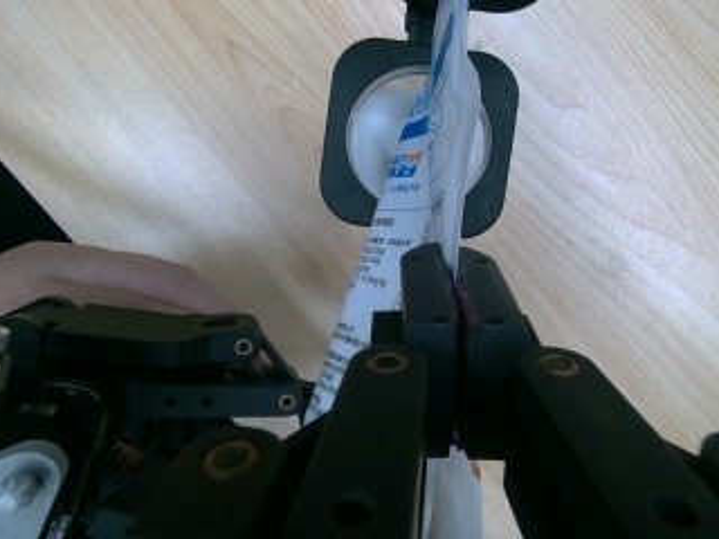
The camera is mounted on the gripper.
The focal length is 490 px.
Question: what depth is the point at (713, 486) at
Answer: Roughly 2.1 in.

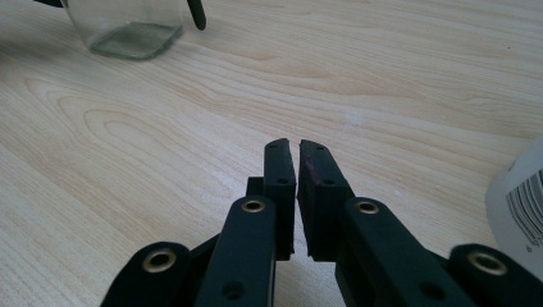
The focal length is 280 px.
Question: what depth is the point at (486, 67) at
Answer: Roughly 8.8 in.

